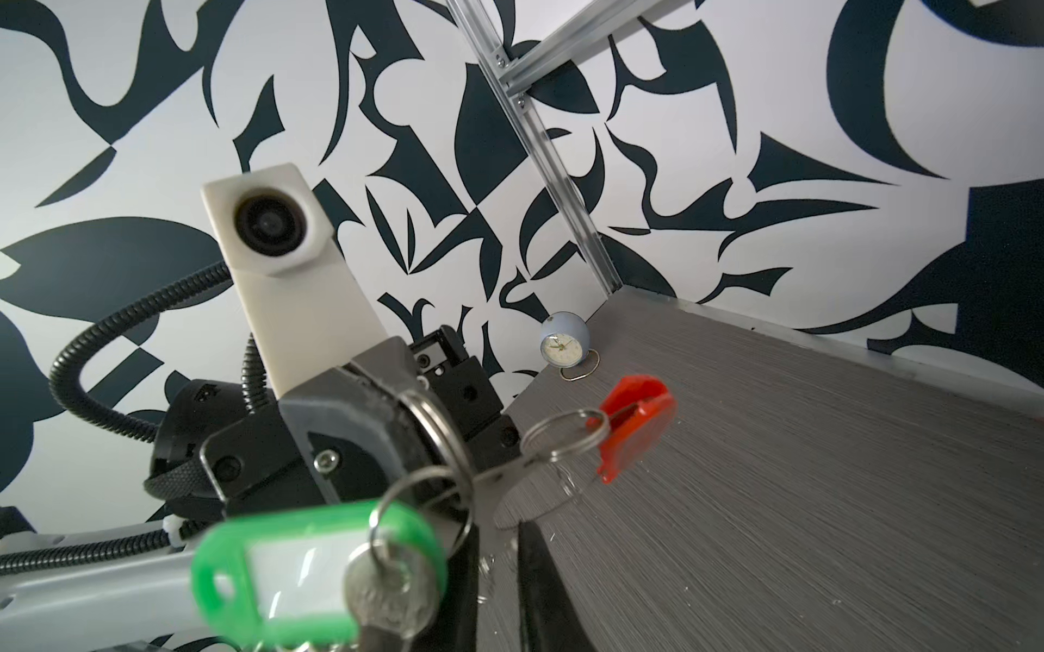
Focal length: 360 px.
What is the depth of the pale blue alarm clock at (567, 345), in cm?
60.5
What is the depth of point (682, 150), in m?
0.444
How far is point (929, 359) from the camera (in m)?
0.375
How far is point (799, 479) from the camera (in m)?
0.361
